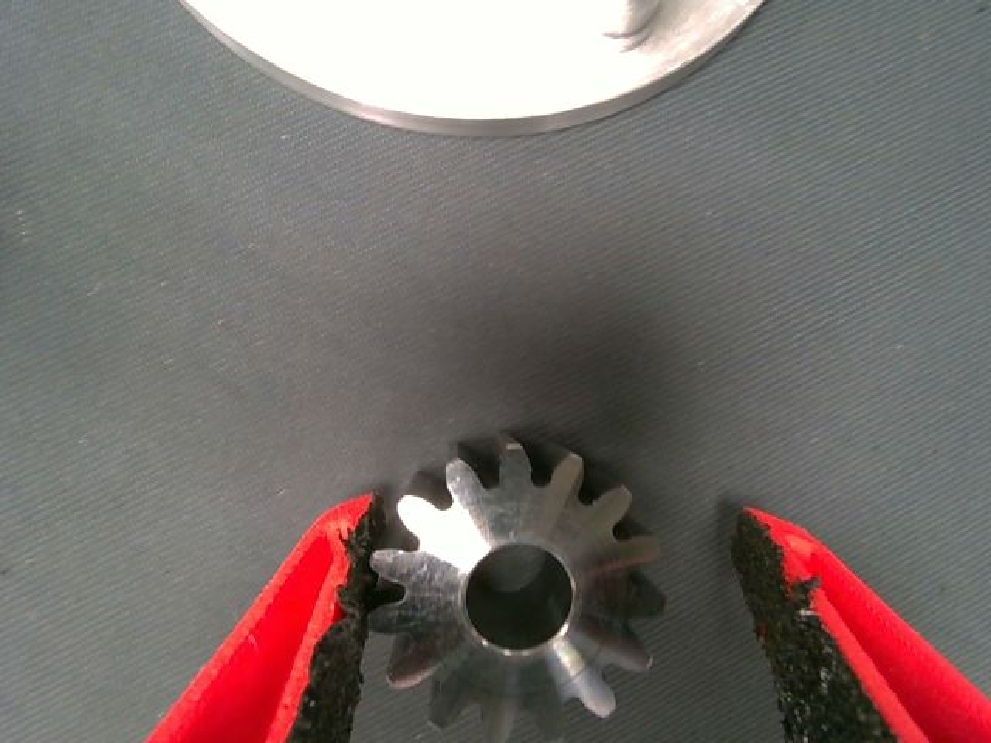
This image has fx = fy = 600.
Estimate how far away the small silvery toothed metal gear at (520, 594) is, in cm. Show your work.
True span ≈ 4.0 cm
Edge pixels: (372, 556), (630, 623)
Span in pixels = √((630 − 372)² + (623 − 556)²) = 267 px
Distance from the camera = focal length × true span / span in pixels = 600 × 4.0 / 267 = 9.0 cm
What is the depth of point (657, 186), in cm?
11.0
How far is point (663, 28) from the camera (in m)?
0.102
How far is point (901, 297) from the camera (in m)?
0.111
